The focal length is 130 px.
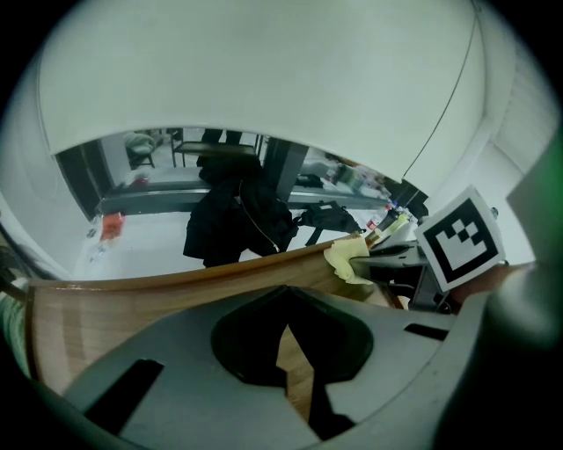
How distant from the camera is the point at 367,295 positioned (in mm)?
181

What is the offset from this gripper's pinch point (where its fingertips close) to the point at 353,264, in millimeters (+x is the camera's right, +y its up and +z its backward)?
(99, -12, -78)

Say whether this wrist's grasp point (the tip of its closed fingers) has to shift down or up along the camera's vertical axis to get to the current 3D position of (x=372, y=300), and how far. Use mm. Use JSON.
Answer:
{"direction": "down", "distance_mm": 74}

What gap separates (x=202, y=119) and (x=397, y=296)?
546mm

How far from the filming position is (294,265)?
0.180 metres

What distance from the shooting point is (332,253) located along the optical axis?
0.206m

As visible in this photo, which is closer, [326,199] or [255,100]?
[255,100]

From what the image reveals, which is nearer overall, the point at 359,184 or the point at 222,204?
the point at 222,204

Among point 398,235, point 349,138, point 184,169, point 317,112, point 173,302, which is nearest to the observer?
point 173,302

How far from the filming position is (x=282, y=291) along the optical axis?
0.093 m

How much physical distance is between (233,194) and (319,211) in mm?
443

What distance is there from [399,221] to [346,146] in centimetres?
89.9

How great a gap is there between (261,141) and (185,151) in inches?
26.01

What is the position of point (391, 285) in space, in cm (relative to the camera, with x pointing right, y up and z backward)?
(13.2, -7.7, -13.0)

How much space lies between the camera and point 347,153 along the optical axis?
439mm

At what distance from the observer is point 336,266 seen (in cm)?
19.6

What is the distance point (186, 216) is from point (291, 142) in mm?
497

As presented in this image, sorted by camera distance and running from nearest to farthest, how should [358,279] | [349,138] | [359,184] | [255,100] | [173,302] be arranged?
[173,302], [358,279], [255,100], [349,138], [359,184]

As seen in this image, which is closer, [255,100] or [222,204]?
[255,100]

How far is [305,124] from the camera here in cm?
32.2

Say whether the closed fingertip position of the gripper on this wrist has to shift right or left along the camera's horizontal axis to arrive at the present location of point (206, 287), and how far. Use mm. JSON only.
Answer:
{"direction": "left", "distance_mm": 95}

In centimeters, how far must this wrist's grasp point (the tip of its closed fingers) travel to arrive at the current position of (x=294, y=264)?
7.1

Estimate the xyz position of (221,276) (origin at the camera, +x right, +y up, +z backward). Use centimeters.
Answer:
(-7.2, -6.0, -13.7)

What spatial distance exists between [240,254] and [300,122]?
45.4 centimetres

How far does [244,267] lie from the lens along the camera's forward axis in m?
0.148

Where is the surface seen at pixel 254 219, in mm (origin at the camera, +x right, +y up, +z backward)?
(-108, 15, -475)

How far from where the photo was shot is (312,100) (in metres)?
0.274
